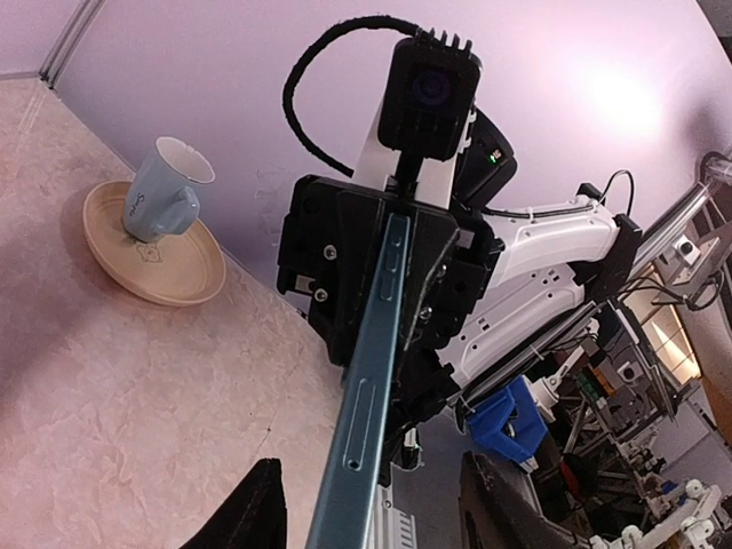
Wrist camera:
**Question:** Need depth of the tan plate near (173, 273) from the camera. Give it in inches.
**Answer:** roughly 17.5 inches

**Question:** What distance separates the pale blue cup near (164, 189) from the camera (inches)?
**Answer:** roughly 15.3 inches

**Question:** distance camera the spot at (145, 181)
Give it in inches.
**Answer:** roughly 15.3 inches

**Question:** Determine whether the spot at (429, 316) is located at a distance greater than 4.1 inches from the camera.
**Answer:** yes

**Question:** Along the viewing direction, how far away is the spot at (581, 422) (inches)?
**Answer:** roughly 129.6 inches

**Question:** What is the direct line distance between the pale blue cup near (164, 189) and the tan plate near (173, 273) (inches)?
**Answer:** roughly 4.2 inches

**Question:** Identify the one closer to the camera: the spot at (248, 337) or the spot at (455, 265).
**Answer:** the spot at (455, 265)

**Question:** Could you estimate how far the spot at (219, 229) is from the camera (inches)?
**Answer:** roughly 25.4 inches

